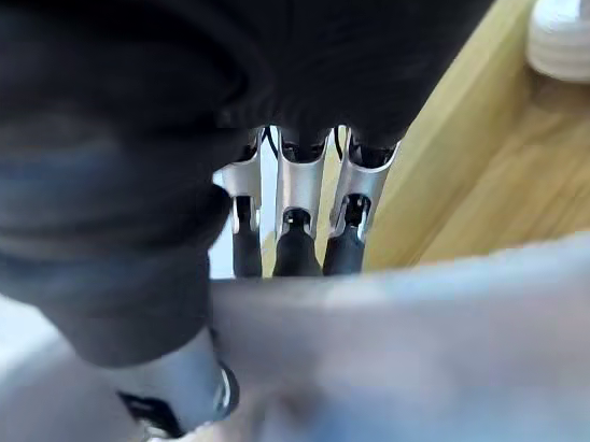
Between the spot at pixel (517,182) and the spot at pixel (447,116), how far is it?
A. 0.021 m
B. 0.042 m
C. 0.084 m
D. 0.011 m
B.
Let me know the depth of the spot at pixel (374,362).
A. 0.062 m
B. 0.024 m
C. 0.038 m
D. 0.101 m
D.
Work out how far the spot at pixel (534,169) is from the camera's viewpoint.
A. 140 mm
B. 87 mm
A.
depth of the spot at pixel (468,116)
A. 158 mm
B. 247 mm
A.
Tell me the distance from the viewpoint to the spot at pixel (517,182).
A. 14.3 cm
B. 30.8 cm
A.
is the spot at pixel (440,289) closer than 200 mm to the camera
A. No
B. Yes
B.
